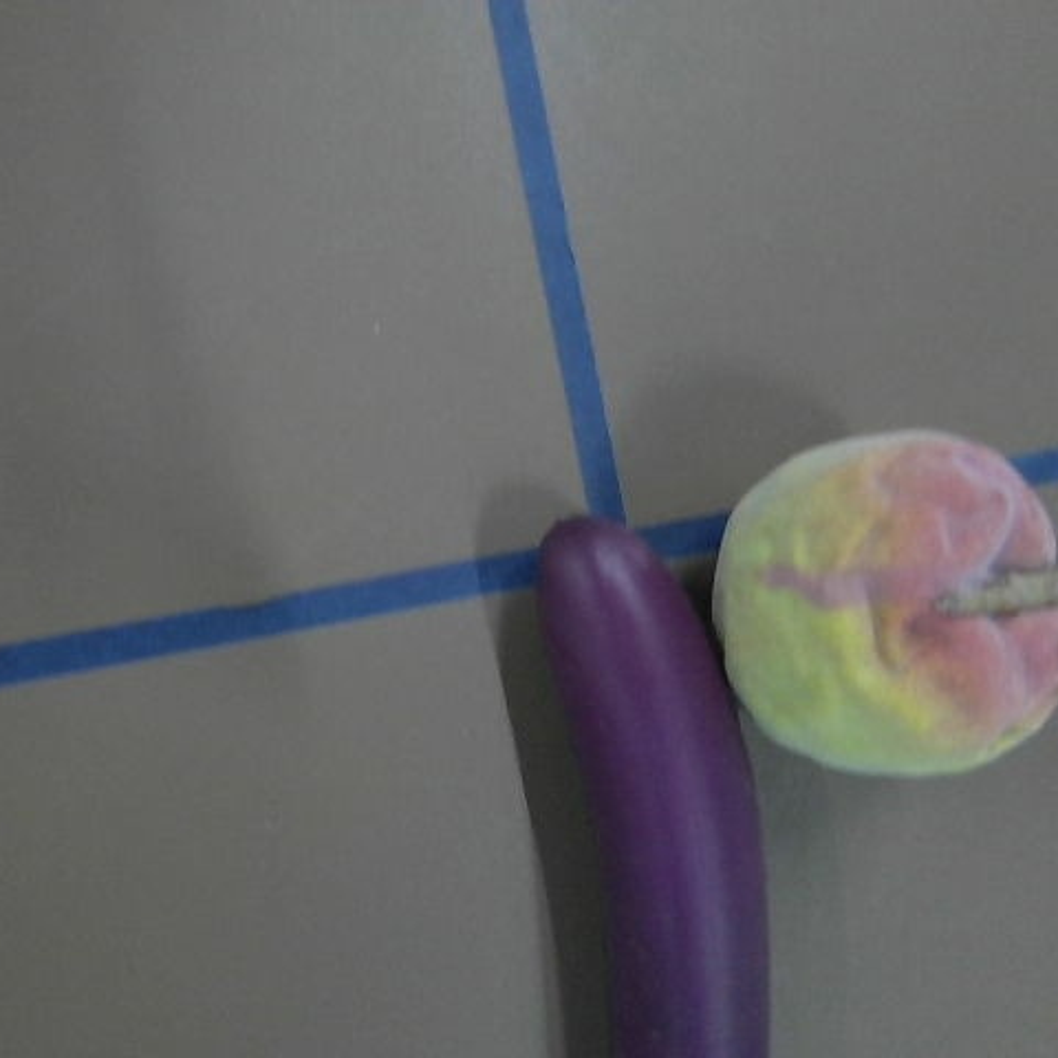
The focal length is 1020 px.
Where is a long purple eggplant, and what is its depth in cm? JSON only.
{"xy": [646, 695], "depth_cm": 23.7}
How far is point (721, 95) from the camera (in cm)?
27.9
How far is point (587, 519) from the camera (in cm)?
25.0
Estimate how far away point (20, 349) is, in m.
0.250
